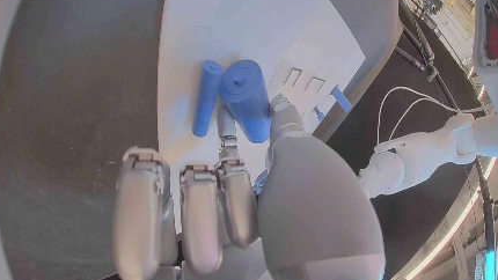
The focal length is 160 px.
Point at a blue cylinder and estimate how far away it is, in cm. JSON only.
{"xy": [212, 73], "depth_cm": 8.9}
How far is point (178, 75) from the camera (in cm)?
9.1
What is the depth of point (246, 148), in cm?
21.8
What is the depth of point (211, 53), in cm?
9.6
